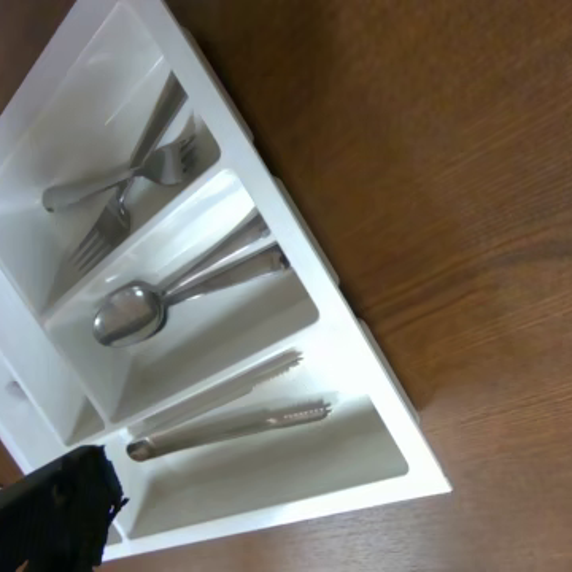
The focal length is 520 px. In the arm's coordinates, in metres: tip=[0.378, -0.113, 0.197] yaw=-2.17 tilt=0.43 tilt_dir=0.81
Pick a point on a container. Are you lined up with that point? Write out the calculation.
Container: pixel (358, 343)
Where the gripper would land: (519, 225)
Offset right in the picture ≈ -0.069 m
Offset up in the picture ≈ -0.062 m
Picture right, in the arm's axes = (cos(yaw), sin(yaw)) = (cos(-2.17), sin(-2.17)) = (-0.564, -0.826)
Picture up, in the arm's axes = (-sin(yaw), cos(yaw)) = (0.826, -0.564)
Move = offset right × picture right + offset up × picture up = -0.069 × (-0.564, -0.826) + (-0.062) × (0.826, -0.564) = (-0.012, 0.092) m
New position = tip + move = (0.378, -0.113) + (-0.012, 0.092) = (0.366, -0.021) m
Distance to move = √((-0.012)² + 0.092²) = 0.093 m
Lined up (within 0.02 m)? 0.093 ≥ 0.02, so no
